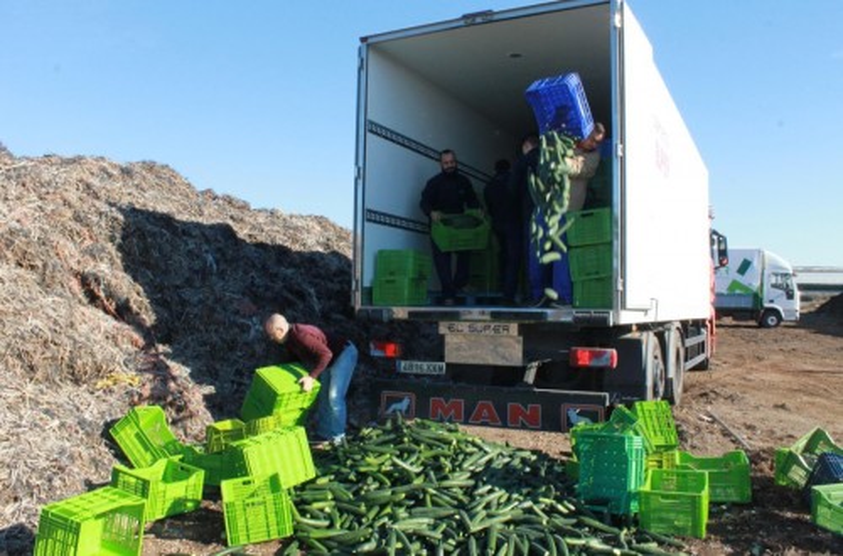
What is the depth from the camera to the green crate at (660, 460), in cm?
546.5
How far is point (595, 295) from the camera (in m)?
6.410
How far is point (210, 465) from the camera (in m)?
5.199
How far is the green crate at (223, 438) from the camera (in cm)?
575.8
